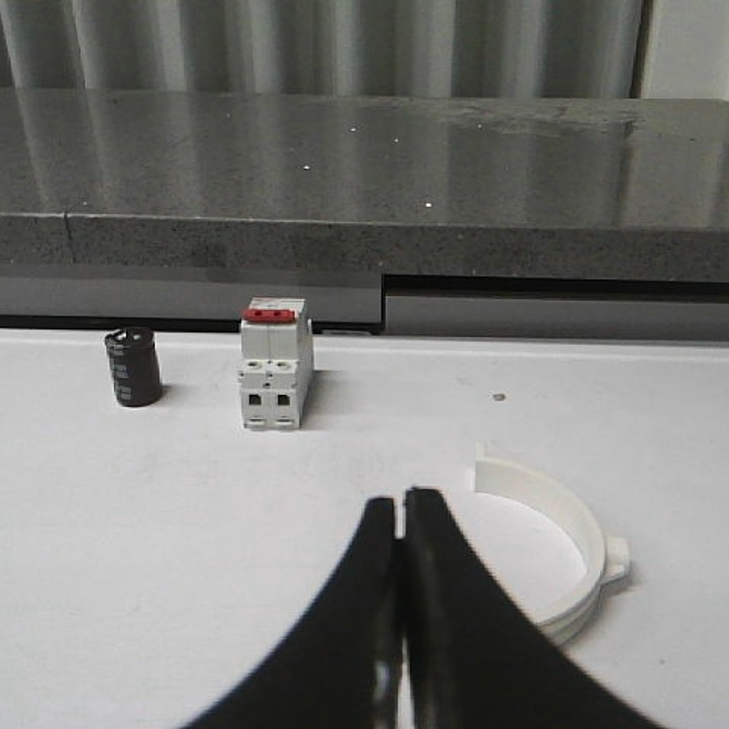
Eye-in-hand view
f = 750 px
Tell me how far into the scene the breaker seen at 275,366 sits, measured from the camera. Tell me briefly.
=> Approximately 0.456 m.
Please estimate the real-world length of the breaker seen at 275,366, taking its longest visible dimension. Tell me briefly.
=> Around 0.083 m, longest side.
